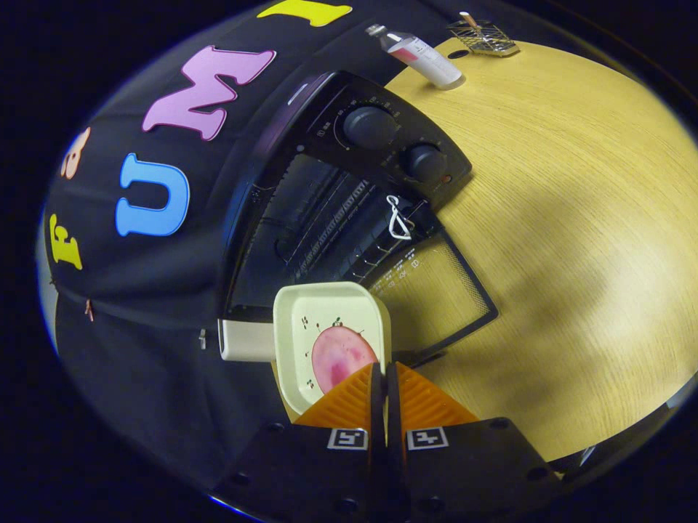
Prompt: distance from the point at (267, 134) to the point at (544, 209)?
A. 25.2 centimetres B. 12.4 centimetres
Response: A

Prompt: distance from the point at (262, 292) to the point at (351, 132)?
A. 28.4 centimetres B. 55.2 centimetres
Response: A

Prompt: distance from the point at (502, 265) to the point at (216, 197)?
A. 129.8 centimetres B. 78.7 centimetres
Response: B

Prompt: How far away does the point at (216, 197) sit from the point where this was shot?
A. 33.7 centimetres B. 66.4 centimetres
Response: B

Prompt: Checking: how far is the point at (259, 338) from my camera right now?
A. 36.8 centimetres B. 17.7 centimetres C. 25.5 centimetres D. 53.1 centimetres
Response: D

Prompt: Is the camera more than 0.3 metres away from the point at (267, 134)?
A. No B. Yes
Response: A

